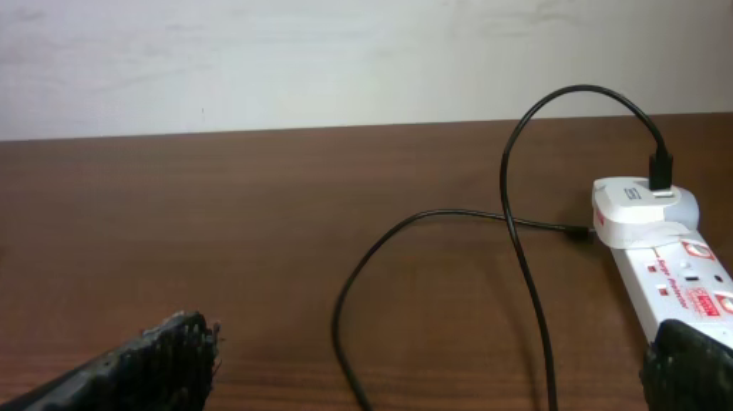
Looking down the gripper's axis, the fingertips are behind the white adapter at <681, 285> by 0.172 m.
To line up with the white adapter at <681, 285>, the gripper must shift right.
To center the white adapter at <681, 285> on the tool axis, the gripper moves 0.161 m right and 0.123 m down.
